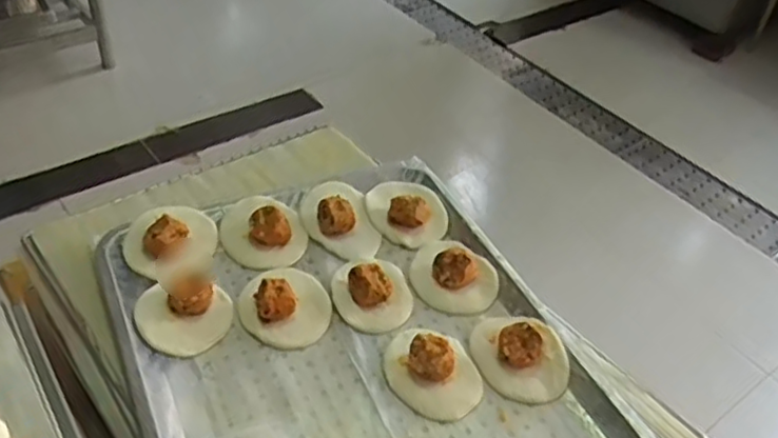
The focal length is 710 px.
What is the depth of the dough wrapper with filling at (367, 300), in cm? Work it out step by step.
Opposite edges: (331, 296), (413, 296)
Actual span ≈ 8.3 cm
Apparent span = 413 − 331 = 82 px
Distance = focal length × actual span ÷ apparent span = 710 × 8.3 ÷ 82 = 71.9 cm
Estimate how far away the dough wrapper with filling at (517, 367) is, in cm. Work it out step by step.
Opposite edges: (471, 356), (568, 356)
Actual span ≈ 9.2 cm
Apparent span = 568 − 471 = 97 px
Distance = focal length × actual span ÷ apparent span = 710 × 9.2 ÷ 97 = 67.3 cm
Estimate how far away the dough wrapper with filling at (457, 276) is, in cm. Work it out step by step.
Opposite edges: (408, 278), (499, 278)
Actual span ≈ 9.5 cm
Apparent span = 499 − 408 = 91 px
Distance = focal length × actual span ÷ apparent span = 710 × 9.5 ÷ 91 = 74.1 cm
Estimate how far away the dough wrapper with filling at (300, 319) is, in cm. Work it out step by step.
Opposite edges: (237, 308), (332, 308)
Actual span ≈ 9.3 cm
Apparent span = 332 − 237 = 95 px
Distance = focal length × actual span ÷ apparent span = 710 × 9.3 ÷ 95 = 69.5 cm
